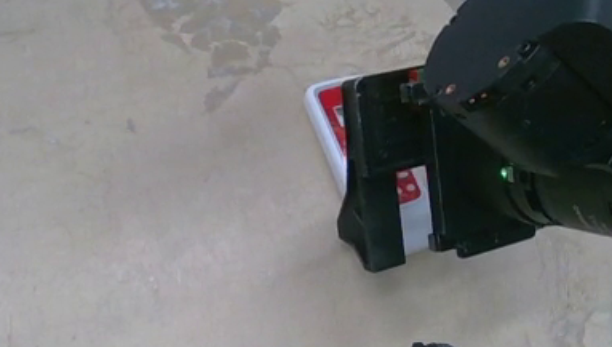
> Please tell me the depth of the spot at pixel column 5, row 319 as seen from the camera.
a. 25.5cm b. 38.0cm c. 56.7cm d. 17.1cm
b
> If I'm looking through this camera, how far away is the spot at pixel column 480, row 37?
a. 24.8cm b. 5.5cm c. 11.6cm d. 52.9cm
a
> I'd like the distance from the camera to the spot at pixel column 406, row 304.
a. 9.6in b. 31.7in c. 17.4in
c
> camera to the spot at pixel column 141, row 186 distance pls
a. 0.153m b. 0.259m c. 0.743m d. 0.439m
d
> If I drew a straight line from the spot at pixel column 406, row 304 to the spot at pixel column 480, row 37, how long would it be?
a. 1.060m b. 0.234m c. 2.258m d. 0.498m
b
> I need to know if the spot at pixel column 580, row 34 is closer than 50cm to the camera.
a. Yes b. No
a
